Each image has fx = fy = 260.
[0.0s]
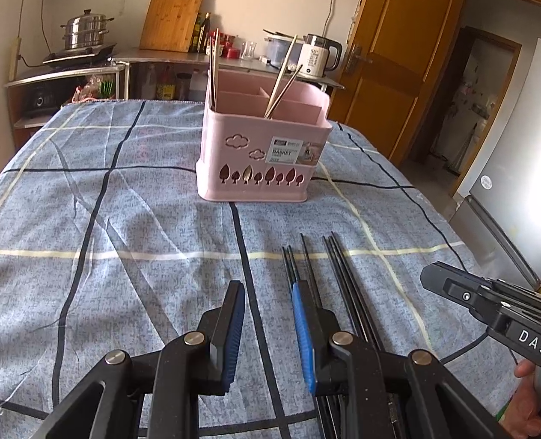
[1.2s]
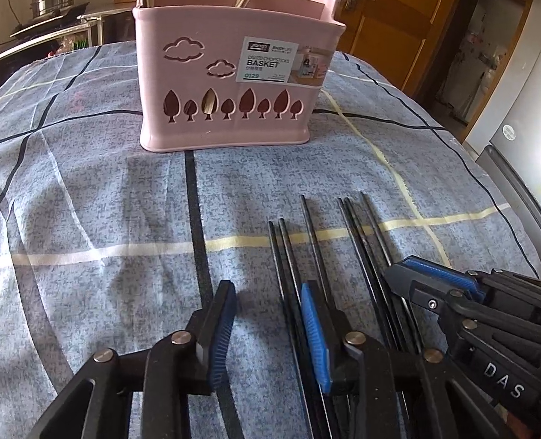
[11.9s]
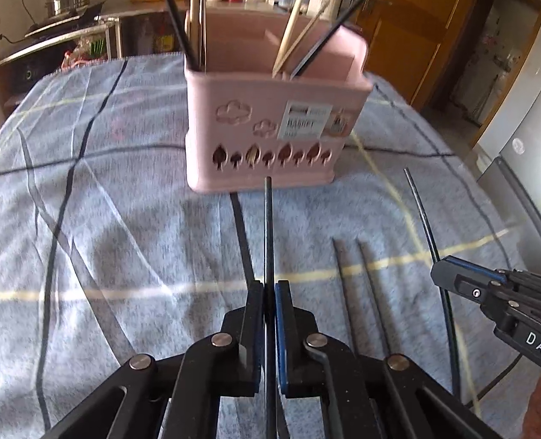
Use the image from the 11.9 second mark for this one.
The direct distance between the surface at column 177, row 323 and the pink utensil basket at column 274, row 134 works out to 158 mm.
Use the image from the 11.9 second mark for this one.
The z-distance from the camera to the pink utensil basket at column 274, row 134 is 202 mm.
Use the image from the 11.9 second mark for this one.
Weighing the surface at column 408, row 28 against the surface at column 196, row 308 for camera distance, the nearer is the surface at column 196, row 308.
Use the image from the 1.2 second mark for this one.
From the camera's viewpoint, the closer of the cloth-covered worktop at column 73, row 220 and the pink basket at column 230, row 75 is the cloth-covered worktop.
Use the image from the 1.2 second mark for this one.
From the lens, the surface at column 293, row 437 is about 88 mm away.
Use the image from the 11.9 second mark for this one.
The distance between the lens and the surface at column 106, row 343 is 135 mm.
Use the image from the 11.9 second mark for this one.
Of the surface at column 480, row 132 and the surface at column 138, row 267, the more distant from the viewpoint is the surface at column 480, row 132.
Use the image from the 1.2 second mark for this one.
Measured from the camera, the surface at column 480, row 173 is 278 mm away.
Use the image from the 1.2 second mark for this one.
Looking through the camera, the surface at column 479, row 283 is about 113 mm away.
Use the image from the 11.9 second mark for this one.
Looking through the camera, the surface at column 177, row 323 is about 156 mm away.
